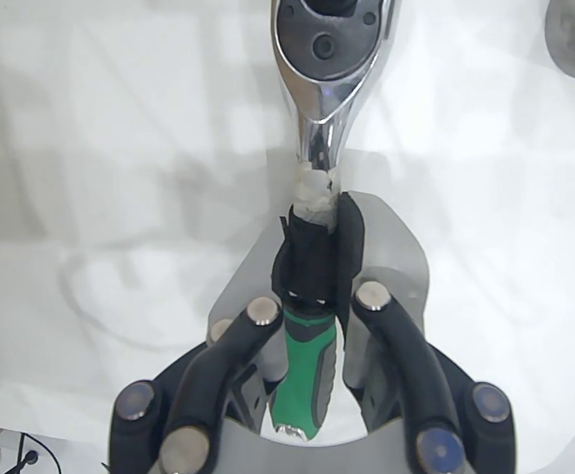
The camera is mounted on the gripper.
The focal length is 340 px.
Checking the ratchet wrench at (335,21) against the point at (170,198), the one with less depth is the ratchet wrench at (335,21).
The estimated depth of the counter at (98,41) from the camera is 0.113 m.
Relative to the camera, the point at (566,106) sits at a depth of 0.099 m.
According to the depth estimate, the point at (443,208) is 0.128 m from the camera.
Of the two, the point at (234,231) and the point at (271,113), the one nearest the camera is the point at (271,113).
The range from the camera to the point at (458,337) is 0.162 m.
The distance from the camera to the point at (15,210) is 0.158 m.
